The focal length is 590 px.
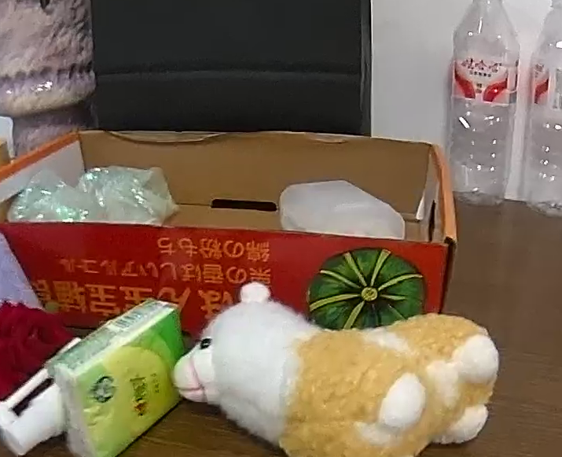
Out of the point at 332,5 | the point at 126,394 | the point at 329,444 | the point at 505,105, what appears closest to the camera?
the point at 329,444

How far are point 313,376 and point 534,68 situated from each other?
45.4 cm

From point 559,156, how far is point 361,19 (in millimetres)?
238

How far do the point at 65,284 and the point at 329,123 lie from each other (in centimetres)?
27.8

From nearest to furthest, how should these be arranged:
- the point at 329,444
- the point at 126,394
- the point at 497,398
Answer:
1. the point at 329,444
2. the point at 126,394
3. the point at 497,398

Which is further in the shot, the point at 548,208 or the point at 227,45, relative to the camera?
the point at 548,208

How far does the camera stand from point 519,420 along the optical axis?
0.852ft

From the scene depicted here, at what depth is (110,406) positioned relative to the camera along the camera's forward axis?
0.730ft

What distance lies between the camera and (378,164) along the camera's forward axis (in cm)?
49.2

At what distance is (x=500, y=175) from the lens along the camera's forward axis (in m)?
0.56

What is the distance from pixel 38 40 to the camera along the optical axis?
555 mm

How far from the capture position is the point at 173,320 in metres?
0.26

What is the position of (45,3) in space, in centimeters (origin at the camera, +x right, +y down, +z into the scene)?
(-23.0, -24.4, 54.0)

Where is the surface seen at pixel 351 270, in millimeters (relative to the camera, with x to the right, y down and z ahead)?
(34, 20, 285)

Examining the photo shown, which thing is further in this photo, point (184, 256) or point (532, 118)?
point (532, 118)

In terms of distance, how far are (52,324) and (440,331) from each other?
0.18 metres

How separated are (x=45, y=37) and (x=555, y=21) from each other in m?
0.51

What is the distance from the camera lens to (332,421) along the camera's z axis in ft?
0.64

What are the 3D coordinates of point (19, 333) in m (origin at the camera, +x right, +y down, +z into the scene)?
(-0.124, 0.046, 0.254)

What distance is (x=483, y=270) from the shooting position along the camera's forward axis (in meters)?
0.42

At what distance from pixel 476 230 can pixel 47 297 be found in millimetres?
359

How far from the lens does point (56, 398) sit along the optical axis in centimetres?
23.8

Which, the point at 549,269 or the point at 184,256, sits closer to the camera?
the point at 184,256
